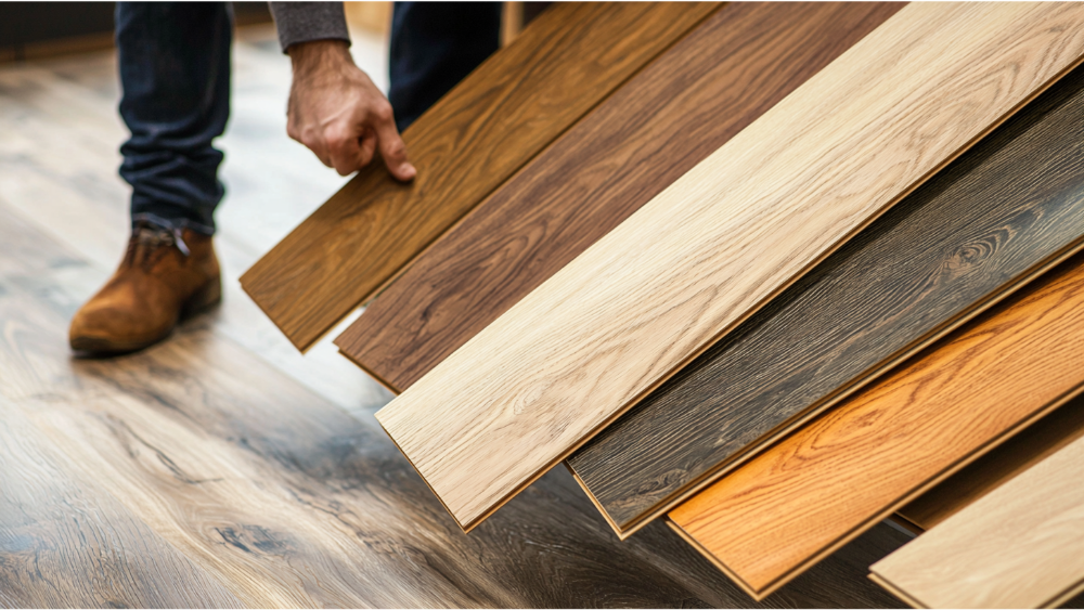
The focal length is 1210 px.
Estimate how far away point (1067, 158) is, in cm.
127.6
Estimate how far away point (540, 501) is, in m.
1.505
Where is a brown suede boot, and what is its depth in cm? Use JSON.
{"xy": [149, 291], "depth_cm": 181.2}
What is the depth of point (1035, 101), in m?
1.350
